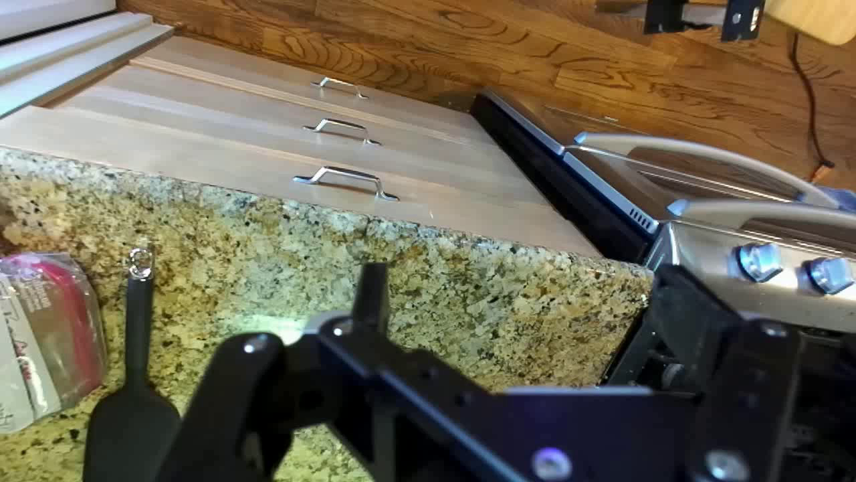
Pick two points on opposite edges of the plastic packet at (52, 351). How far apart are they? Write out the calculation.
Actual span ≈ 15.9 cm
Endpoints: (52, 253), (52, 414)
Span in pixels = 414 - 253 = 161 px
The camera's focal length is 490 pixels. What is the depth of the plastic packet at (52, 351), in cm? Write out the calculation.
Distance from the camera = focal length * actual span / span in pixels = 490 * 15.9 / 161 = 48.4 cm
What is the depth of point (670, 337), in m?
0.151
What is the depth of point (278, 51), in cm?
123.2
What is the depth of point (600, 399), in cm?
9.6
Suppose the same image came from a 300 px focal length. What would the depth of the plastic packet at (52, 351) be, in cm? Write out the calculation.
Distance from the camera = focal length * actual span / span in pixels = 300 * 15.9 / 161 = 29.6 cm
